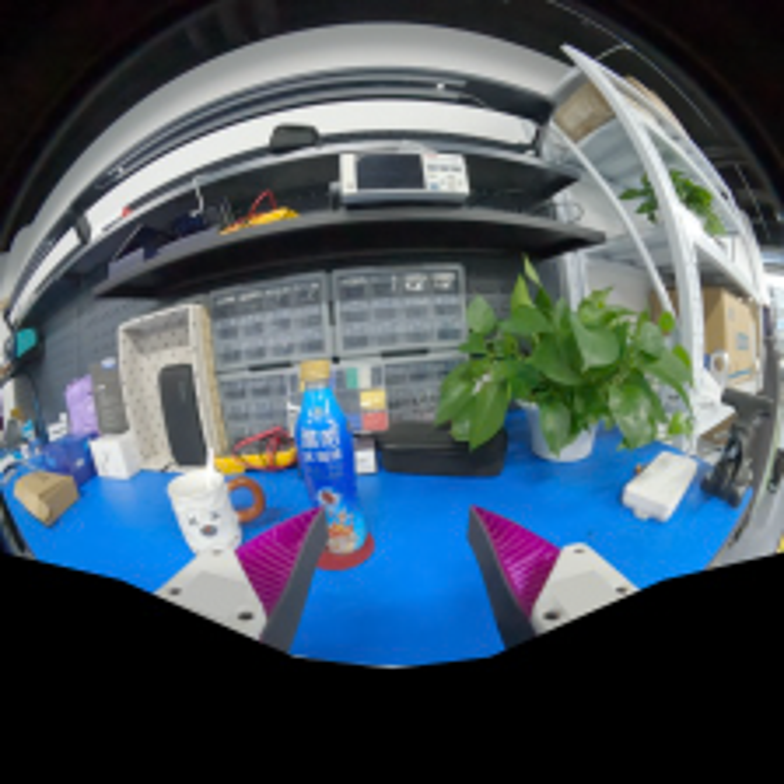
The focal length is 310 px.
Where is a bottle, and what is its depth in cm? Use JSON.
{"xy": [323, 446], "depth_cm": 28.2}
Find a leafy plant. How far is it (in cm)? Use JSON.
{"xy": [593, 362], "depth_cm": 24.7}
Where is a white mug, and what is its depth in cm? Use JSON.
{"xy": [201, 509], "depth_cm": 27.1}
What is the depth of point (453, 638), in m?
0.19
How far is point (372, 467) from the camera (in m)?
0.53
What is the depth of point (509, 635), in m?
0.07
